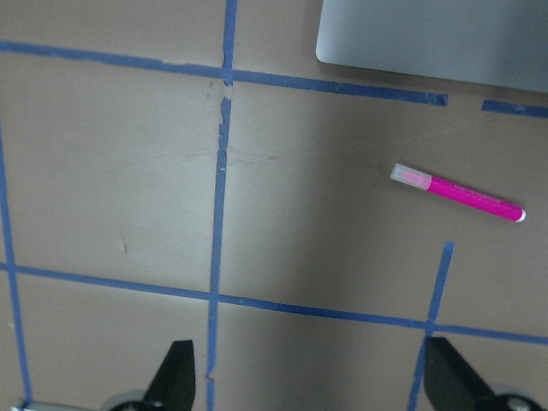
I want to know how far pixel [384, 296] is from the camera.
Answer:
44.4 centimetres
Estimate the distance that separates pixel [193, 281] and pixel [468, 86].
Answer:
35.5 centimetres
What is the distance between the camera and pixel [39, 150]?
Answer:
43.2 centimetres
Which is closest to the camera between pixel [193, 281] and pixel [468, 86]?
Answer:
pixel [468, 86]
